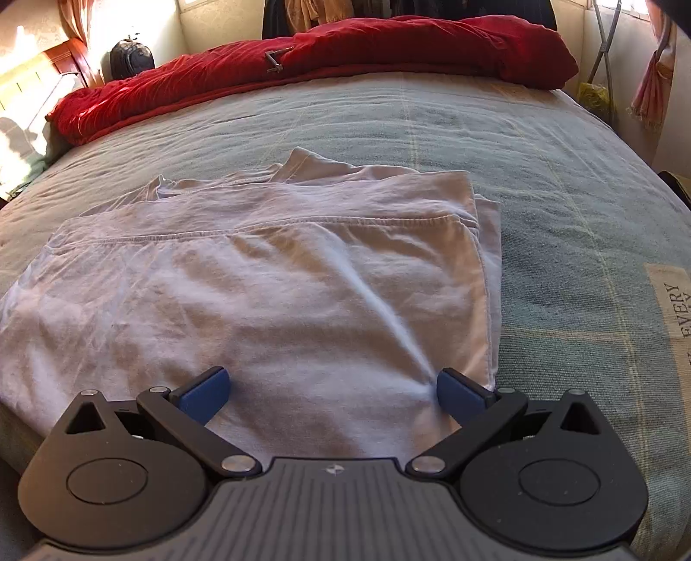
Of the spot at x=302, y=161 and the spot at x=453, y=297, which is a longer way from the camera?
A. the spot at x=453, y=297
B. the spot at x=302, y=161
B
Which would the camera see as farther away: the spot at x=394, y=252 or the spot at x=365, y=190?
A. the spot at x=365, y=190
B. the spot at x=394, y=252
A
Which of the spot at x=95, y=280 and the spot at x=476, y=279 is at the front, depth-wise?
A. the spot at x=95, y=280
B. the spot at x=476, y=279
B
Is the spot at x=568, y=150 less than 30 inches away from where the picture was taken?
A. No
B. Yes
B
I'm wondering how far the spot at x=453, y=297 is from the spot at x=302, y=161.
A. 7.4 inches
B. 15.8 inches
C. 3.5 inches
A
